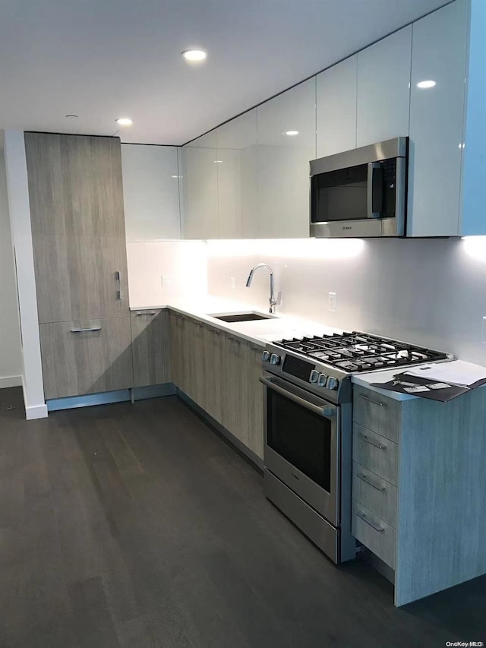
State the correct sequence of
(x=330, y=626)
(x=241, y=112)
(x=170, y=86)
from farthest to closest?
(x=241, y=112) > (x=170, y=86) > (x=330, y=626)

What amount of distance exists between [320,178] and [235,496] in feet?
6.37

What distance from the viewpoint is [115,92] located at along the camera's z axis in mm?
3393

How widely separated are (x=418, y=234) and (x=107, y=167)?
3.22 metres

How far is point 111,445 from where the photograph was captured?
4137mm

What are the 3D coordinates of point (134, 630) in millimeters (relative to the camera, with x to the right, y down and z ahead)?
(-433, 1225, 2160)

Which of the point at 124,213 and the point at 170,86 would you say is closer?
the point at 170,86

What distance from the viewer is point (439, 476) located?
2262 millimetres

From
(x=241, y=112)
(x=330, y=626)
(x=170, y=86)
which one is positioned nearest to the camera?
(x=330, y=626)

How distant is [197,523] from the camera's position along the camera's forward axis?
9.78 feet

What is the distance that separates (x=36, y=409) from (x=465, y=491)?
12.2ft

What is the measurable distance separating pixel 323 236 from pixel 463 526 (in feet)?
5.33

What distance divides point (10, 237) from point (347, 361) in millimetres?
4341

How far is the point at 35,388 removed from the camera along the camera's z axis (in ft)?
15.7

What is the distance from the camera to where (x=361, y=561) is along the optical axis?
2.59 meters

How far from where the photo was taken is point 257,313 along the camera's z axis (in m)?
4.36

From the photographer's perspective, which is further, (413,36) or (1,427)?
(1,427)

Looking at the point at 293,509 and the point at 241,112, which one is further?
the point at 241,112

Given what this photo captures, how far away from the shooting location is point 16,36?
245 centimetres

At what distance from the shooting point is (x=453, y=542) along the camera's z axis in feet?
7.72

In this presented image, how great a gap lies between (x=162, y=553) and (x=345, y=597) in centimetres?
92

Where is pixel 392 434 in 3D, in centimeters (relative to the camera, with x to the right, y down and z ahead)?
(61, 45, 220)

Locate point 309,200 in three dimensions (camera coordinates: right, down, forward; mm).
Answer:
(392, -726, 3186)
